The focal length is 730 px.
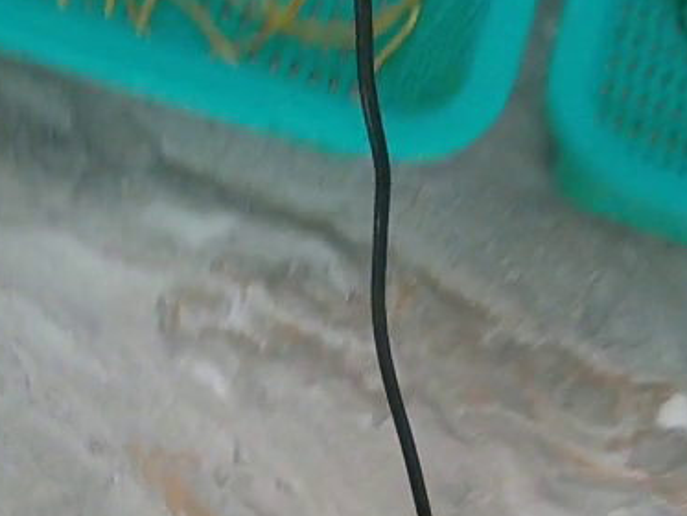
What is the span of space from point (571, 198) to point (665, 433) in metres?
0.111

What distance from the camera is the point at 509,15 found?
22.1 centimetres

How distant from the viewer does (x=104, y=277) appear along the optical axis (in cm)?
29.8

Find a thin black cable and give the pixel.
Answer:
[380, 229]

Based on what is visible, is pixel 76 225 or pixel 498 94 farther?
pixel 76 225

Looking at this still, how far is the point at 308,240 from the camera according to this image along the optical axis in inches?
12.12

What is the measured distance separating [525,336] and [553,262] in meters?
0.036

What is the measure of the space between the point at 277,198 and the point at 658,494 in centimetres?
20.6

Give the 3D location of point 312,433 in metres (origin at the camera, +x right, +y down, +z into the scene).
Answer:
(-0.012, 0.070, 0.287)

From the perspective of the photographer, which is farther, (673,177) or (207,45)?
(207,45)

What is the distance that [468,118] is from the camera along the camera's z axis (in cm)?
21.2

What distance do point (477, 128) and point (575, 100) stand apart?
32 millimetres

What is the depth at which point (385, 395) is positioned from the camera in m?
0.293

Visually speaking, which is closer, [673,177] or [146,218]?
[673,177]

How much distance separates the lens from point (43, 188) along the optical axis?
1.001 feet

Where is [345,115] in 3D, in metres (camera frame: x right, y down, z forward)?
(0.001, -0.040, 0.208)

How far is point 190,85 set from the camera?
207 millimetres

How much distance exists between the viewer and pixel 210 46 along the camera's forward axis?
321 mm
